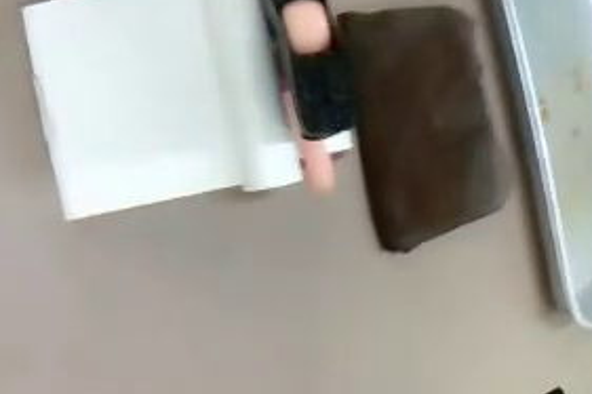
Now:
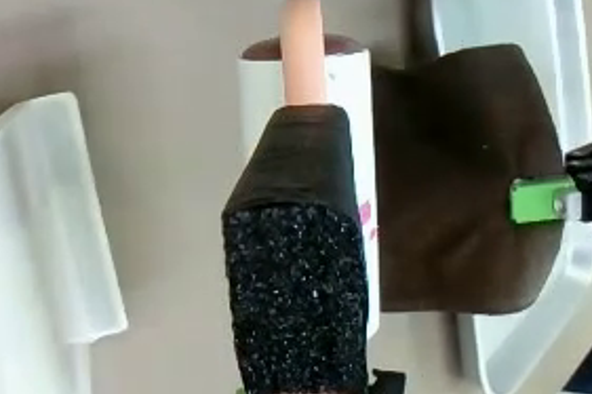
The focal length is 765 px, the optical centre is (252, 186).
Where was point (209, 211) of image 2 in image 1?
hidden
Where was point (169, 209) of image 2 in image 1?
hidden
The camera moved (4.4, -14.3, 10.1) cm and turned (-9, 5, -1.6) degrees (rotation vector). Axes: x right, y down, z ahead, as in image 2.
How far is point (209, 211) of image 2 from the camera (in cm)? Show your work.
Match in image 1: hidden, so can't triangulate
Depth by eye ≈ 38.1 cm
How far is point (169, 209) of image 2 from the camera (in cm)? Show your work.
Match in image 1: hidden, so can't triangulate
Depth by eye ≈ 36.3 cm
